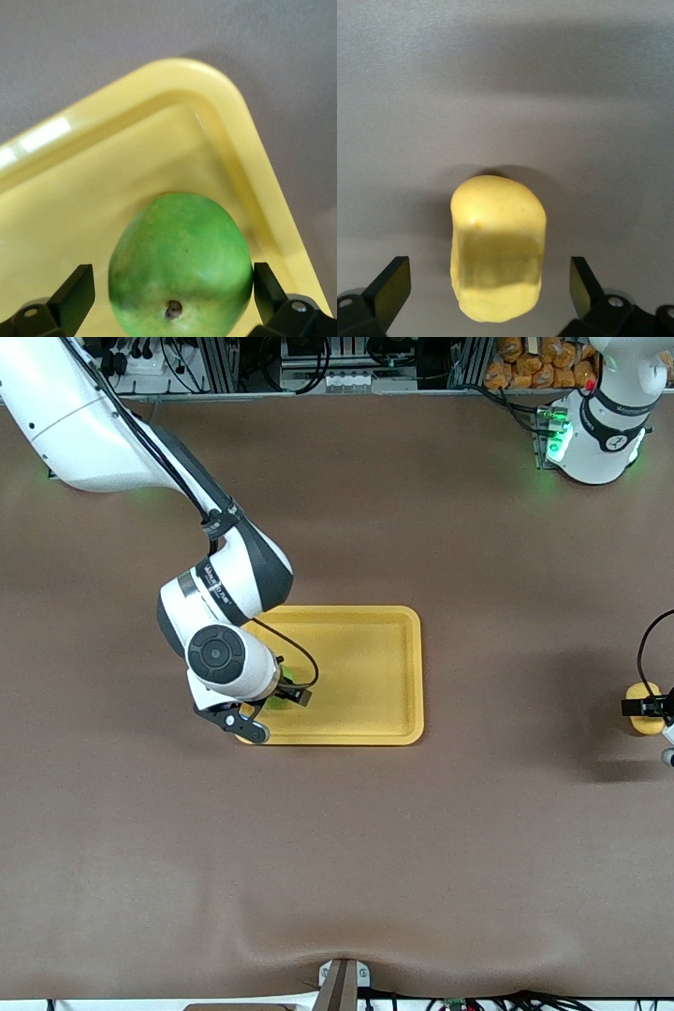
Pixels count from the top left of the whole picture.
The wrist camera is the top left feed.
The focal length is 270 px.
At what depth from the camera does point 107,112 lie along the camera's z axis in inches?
5.36

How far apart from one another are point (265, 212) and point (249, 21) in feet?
0.35

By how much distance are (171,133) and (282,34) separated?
84 mm

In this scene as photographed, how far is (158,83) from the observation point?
0.422ft

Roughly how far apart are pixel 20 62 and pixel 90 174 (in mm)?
74

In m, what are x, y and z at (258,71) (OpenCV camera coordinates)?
(0.052, -0.056, 0.153)

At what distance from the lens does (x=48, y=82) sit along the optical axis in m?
0.16

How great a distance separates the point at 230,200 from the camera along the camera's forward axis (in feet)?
0.57

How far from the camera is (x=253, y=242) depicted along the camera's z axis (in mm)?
179

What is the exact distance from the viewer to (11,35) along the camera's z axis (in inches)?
6.04

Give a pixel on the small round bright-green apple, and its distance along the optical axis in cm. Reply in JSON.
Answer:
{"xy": [181, 266], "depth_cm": 12.5}

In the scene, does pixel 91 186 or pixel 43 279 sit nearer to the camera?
pixel 91 186

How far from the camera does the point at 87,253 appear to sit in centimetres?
19.8

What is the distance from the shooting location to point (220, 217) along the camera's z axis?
144mm

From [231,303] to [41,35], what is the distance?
171mm

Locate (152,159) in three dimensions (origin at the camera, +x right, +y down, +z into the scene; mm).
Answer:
(-10, -5, 171)

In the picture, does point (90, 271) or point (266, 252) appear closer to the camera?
point (90, 271)

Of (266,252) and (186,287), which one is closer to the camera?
(186,287)
